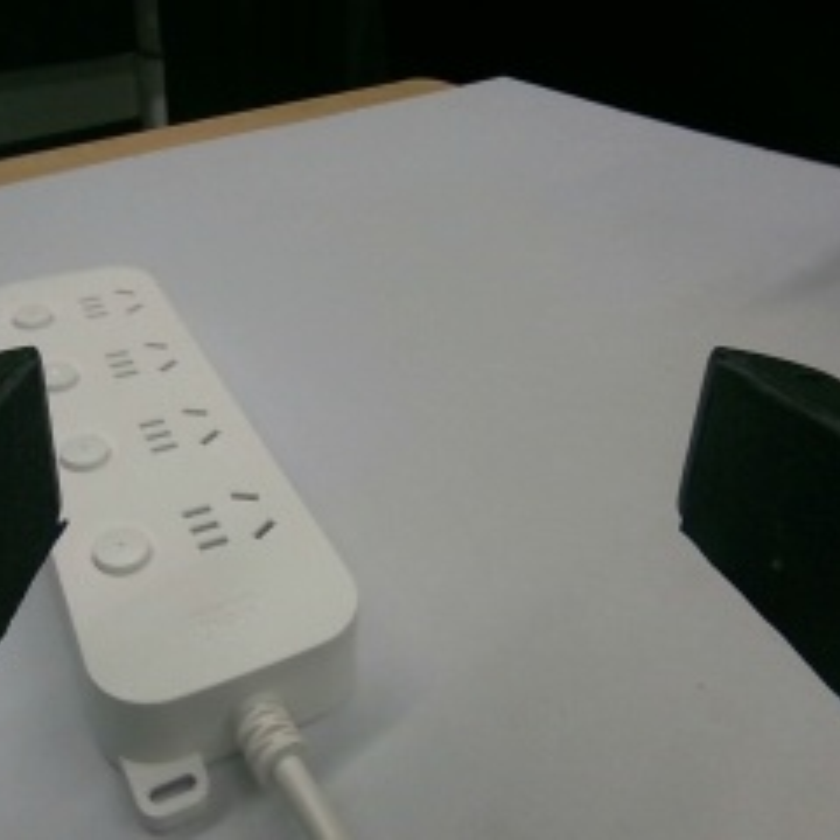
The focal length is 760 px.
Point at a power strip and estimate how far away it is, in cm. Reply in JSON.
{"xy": [159, 488], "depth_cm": 21.2}
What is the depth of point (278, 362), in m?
0.320
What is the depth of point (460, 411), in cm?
29.8
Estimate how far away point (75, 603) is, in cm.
18.1
